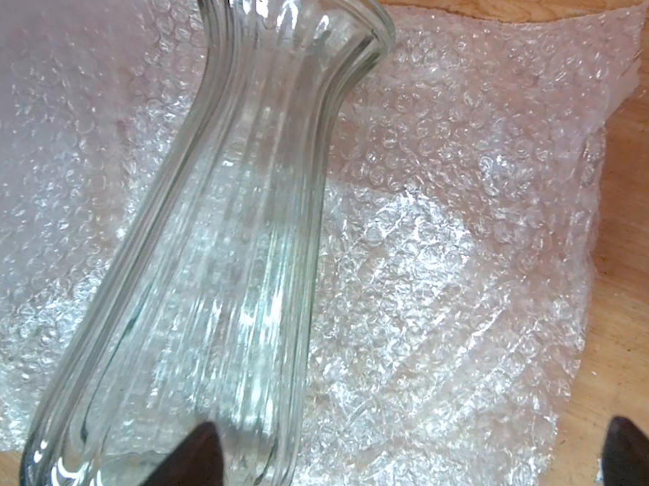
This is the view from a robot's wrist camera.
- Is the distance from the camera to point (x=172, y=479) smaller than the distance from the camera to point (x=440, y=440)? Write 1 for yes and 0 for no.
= 1
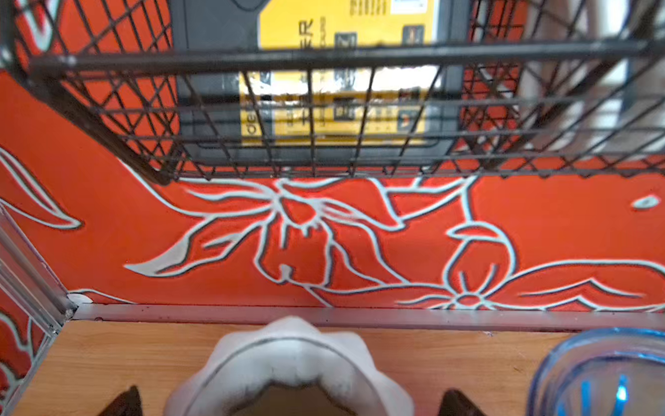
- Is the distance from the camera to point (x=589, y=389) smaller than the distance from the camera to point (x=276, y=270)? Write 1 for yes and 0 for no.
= 1
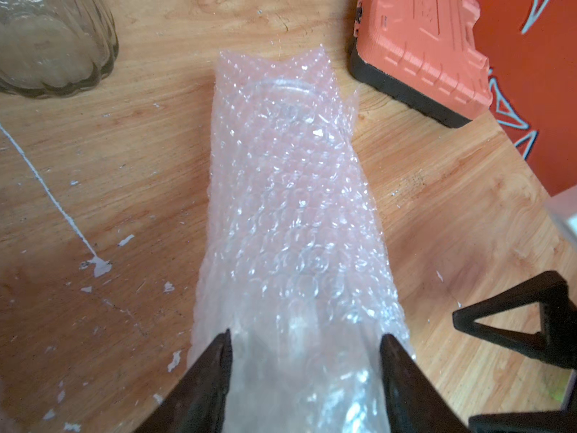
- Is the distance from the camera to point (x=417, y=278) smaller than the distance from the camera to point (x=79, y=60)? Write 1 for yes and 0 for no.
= 0
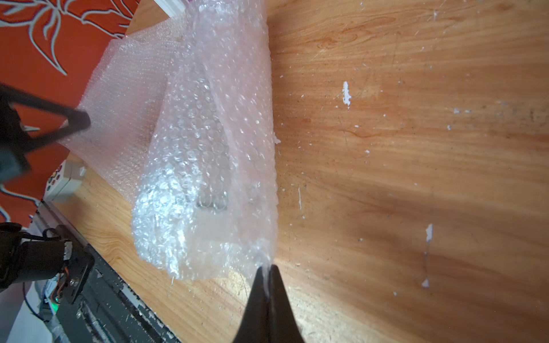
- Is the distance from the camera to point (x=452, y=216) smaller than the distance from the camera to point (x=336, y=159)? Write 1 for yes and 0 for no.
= 1
